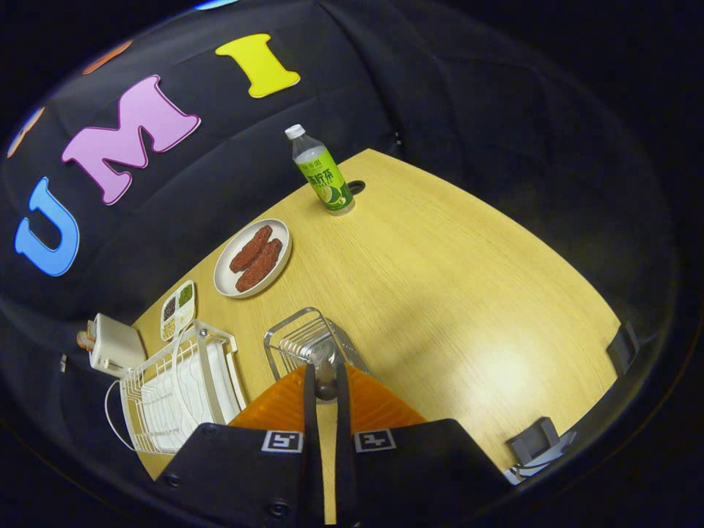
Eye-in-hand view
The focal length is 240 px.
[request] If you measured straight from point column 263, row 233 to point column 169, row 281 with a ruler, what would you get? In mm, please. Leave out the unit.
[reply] 434
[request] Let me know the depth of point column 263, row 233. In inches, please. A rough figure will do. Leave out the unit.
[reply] 18
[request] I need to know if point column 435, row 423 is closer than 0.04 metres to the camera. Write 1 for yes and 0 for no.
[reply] 0
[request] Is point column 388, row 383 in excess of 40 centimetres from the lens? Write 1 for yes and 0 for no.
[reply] 0
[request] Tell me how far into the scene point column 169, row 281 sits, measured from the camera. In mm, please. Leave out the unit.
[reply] 596
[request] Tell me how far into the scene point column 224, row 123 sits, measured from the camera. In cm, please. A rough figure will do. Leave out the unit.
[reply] 45
